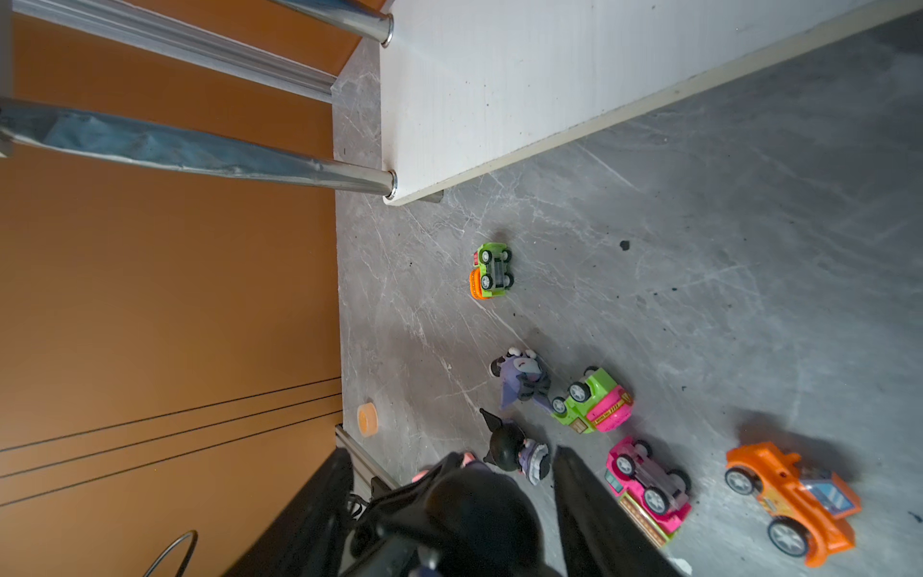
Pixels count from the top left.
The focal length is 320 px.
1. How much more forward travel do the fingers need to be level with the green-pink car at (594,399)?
0.100m from the fingertips.
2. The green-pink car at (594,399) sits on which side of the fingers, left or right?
Going by the photo, right.
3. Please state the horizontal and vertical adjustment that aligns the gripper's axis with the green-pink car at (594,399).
Move 0.100m right and 0.080m down.
